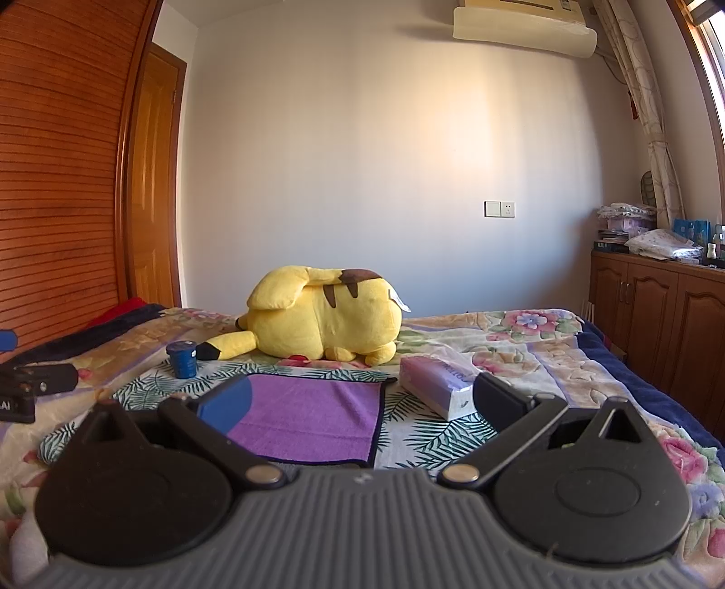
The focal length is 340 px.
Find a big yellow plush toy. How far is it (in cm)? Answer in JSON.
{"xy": [313, 313], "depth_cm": 76.8}
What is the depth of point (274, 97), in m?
1.635
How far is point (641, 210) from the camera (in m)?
1.204
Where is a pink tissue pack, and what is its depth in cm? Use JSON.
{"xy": [444, 385], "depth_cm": 47.6}
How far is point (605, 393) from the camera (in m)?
0.515
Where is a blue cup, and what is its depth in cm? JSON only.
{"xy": [182, 352], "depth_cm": 57.8}
